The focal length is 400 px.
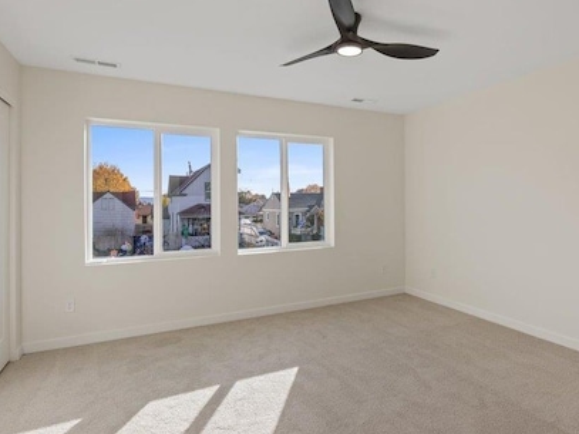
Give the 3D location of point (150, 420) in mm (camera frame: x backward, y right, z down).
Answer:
(-2611, -835, 1238)

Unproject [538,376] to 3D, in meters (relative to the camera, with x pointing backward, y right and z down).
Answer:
(-2.91, 1.90, 1.21)

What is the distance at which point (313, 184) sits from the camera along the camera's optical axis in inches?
204

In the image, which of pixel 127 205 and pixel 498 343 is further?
pixel 127 205

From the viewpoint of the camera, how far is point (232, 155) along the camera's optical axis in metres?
4.53

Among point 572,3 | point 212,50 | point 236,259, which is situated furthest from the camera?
point 236,259

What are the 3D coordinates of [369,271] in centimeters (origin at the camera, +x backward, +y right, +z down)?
(-533, 110, 72)

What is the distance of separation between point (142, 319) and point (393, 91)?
3575mm

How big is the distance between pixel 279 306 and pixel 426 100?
3.07 m

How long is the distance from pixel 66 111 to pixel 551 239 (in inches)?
185

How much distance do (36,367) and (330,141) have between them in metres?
3.74

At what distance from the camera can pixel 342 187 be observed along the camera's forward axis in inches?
202

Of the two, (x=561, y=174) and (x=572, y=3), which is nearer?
(x=572, y=3)

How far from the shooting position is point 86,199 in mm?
4058

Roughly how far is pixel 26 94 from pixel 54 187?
2.80ft

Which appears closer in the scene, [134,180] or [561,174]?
[561,174]

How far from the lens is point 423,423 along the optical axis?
239 centimetres

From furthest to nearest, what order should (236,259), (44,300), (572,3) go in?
(236,259), (44,300), (572,3)

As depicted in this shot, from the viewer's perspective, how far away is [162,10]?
2.63m

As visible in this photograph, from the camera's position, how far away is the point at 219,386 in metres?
3.03

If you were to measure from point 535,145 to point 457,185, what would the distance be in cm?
109

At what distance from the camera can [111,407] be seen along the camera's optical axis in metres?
2.78

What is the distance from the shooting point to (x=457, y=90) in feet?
14.0
